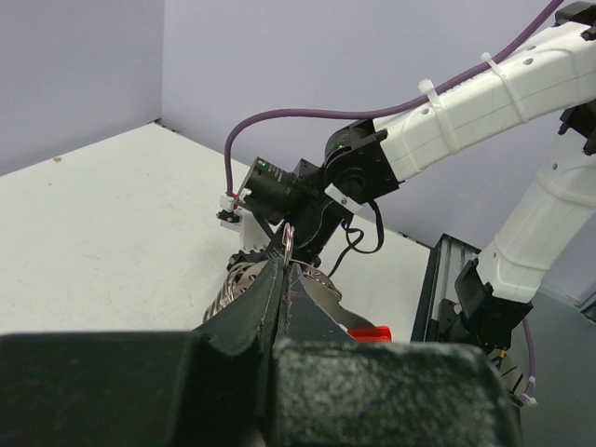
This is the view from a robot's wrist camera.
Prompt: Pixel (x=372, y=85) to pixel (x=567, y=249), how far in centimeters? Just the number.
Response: 48.0

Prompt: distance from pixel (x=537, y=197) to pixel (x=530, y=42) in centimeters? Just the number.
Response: 16.3

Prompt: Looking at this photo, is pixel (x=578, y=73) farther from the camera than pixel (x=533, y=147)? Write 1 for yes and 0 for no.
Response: 0

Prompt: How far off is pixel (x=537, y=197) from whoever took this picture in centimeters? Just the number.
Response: 39.0

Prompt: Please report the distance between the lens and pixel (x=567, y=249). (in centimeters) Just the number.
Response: 68.3

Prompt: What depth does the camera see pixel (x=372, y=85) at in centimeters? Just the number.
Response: 69.0

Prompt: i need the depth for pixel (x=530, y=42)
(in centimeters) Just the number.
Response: 30.4

